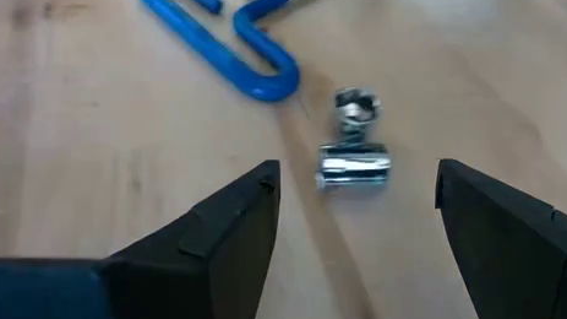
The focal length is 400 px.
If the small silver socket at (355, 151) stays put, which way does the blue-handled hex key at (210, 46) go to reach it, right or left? right
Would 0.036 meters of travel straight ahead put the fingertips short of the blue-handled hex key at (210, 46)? Yes
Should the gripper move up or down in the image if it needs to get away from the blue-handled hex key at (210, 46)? down
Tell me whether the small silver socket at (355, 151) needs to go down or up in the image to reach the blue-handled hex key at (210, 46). up
